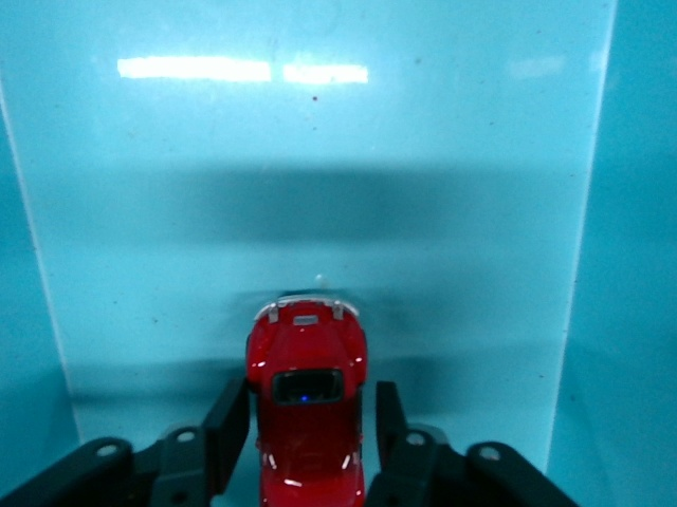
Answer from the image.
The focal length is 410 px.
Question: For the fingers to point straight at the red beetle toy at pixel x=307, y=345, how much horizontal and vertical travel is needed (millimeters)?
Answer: left by 1mm, up by 29mm

